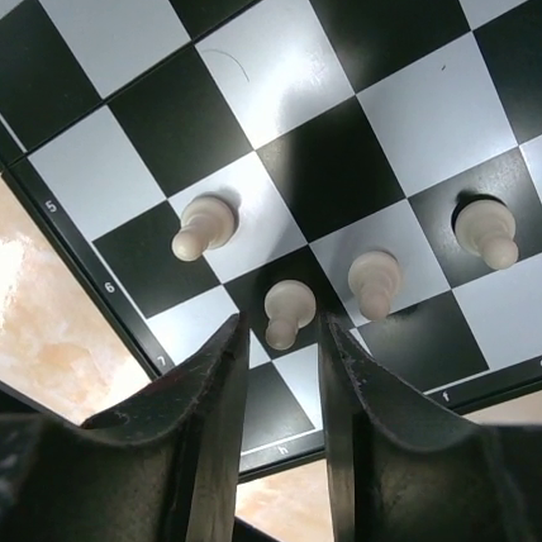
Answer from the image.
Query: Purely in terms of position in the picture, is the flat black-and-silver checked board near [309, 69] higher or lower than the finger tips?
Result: higher
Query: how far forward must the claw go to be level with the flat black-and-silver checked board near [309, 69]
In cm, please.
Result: 3.9
